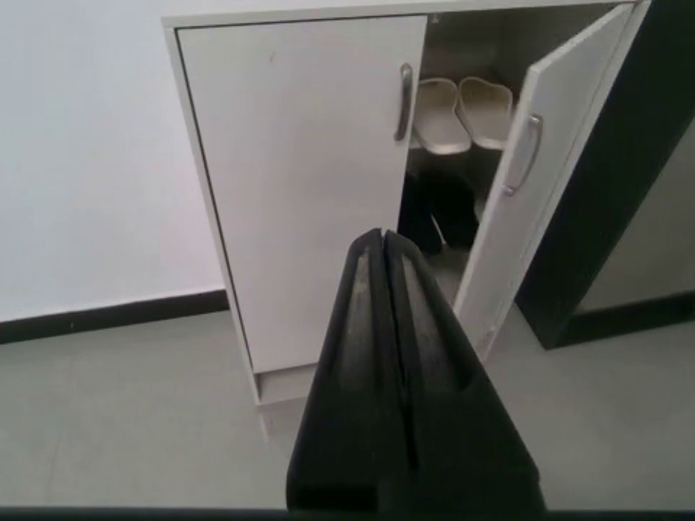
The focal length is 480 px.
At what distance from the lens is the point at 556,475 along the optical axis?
39.96 inches

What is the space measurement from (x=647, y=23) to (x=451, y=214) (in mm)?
447

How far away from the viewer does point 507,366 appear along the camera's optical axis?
1180 millimetres

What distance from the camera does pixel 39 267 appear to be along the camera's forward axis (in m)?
1.017

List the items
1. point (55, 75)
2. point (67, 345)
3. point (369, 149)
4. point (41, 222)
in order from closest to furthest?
point (369, 149), point (55, 75), point (41, 222), point (67, 345)

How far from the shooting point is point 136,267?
1.077 meters

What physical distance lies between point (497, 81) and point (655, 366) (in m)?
0.850

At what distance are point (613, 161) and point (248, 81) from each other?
0.704 metres

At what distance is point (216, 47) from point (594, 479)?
1.111 metres

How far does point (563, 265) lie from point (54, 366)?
1.216 m

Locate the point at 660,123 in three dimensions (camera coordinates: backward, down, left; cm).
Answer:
(-77.1, -22.4, -51.2)

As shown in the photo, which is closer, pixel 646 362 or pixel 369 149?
pixel 369 149

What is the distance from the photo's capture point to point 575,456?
104.7 cm

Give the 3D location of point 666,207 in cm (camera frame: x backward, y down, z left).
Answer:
(-88.0, -9.9, -59.7)

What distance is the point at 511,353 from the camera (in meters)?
1.204

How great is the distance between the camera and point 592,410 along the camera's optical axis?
1.117 meters

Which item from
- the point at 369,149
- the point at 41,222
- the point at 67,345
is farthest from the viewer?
the point at 67,345

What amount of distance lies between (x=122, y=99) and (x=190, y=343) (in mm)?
612

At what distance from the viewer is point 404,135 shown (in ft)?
1.989

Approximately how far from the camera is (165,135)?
0.862 m

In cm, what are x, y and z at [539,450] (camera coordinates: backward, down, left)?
(-105.0, 42.7, -42.9)

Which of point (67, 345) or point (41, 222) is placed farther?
point (67, 345)

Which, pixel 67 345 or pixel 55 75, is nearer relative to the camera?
pixel 55 75
